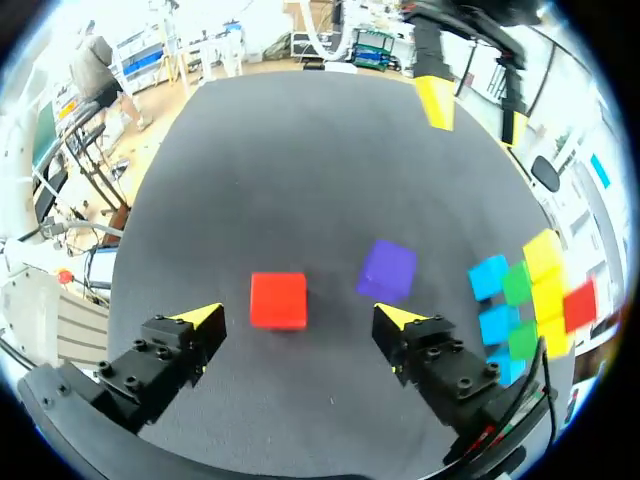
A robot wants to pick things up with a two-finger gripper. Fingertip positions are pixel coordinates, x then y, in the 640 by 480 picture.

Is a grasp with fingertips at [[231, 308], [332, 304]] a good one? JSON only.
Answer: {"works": true}

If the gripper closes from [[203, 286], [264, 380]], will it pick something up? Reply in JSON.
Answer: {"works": false, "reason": "misses"}

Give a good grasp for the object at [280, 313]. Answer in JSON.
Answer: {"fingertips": [[241, 305], [321, 306]]}

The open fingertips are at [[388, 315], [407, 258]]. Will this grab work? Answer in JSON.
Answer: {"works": true}

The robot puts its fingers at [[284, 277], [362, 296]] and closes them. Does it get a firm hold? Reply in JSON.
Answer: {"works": false, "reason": "finger_hits_object"}

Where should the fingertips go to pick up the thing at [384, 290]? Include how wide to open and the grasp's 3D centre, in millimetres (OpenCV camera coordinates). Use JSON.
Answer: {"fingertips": [[346, 263], [411, 289]], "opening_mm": 54, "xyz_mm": [52, 31, 142]}

